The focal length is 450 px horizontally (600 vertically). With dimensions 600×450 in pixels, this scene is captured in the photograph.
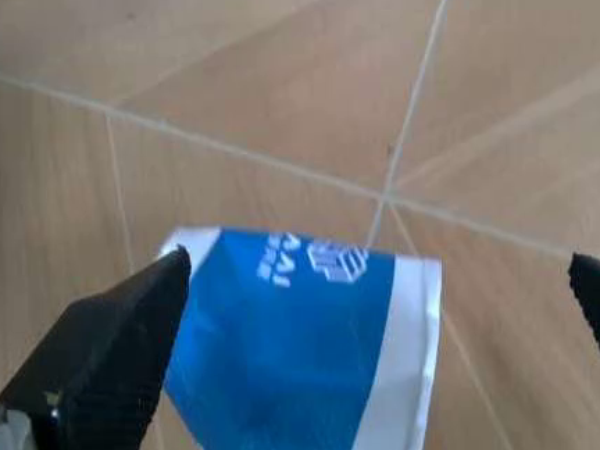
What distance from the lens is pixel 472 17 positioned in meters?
0.300

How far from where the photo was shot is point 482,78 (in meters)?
0.277

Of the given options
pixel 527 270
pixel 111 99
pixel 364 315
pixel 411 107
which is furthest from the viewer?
pixel 111 99

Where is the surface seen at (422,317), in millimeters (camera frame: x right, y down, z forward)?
(52, 29, 183)

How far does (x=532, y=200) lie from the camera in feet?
0.769

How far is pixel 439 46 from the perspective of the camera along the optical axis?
0.294m

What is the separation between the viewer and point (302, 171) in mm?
272

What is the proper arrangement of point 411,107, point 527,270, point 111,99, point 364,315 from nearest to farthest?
point 364,315 < point 527,270 < point 411,107 < point 111,99

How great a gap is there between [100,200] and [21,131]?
0.091 meters

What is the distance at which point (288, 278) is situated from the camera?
0.631 feet

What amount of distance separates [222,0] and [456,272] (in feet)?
0.788

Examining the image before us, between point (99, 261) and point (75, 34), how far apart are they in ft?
0.563

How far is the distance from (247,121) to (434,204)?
0.416 ft

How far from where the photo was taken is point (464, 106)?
270mm

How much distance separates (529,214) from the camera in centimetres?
23.1

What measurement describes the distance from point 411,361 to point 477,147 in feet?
0.419

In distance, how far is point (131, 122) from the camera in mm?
315

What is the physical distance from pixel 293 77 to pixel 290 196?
7.4 cm

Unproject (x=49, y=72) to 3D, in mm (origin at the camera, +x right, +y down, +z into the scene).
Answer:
(-188, -86, 354)

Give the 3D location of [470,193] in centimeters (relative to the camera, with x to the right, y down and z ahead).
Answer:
(9.5, -1.3, 24.4)

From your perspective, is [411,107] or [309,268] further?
[411,107]

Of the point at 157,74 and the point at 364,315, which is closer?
the point at 364,315
